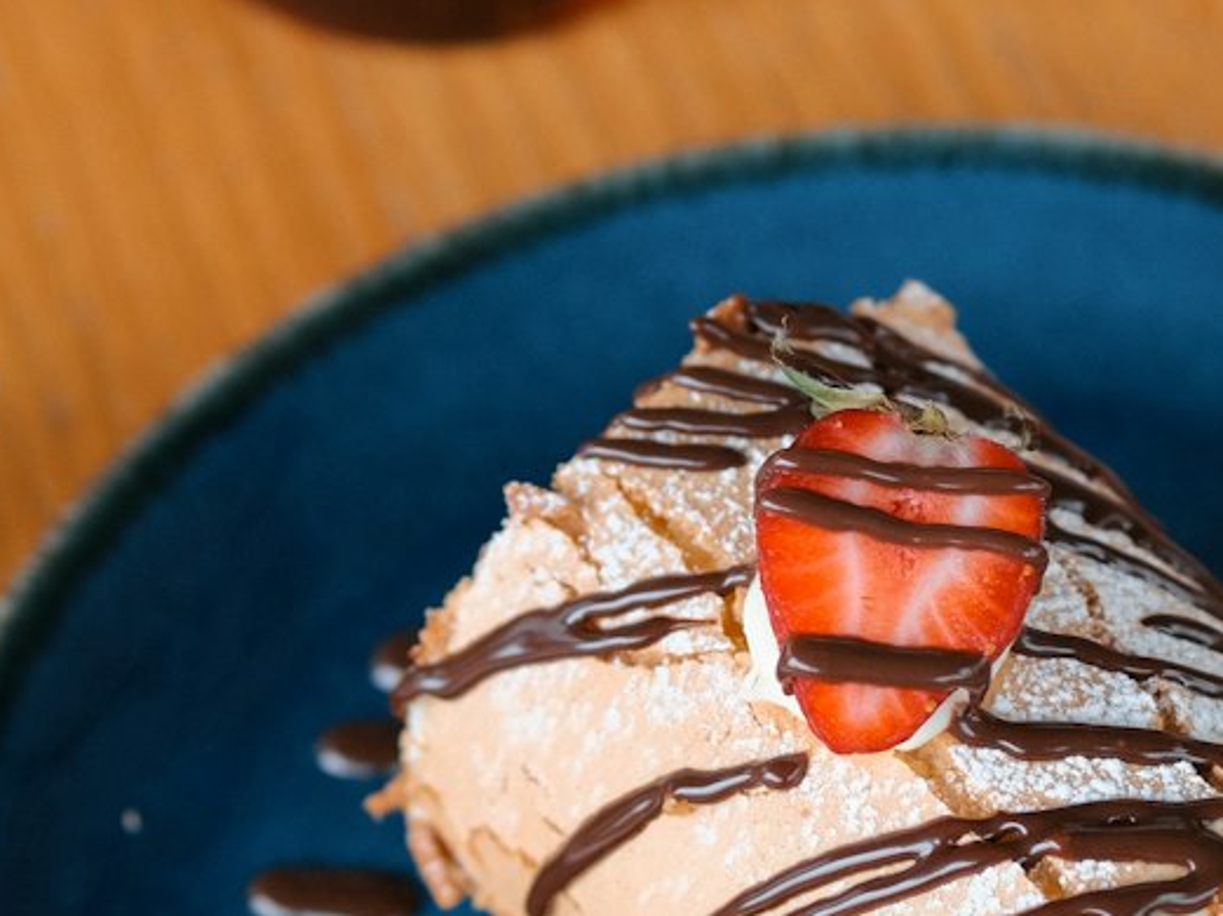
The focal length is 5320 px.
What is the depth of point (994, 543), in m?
0.496
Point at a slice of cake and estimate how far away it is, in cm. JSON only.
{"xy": [930, 818], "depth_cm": 49.4}
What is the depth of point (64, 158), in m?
0.598
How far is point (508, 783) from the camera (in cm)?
51.5
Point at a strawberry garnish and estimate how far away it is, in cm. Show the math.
Location: (895, 567)
Edges: (853, 755), (926, 409)
Apparent size = √((926 − 853)² + (755 − 409)²) = 354 px
Physical size ≈ 3.3 cm
Distance from the camera = focal length × physical size / apparent size = 5320 × 3.3 / 354 = 49.6 cm
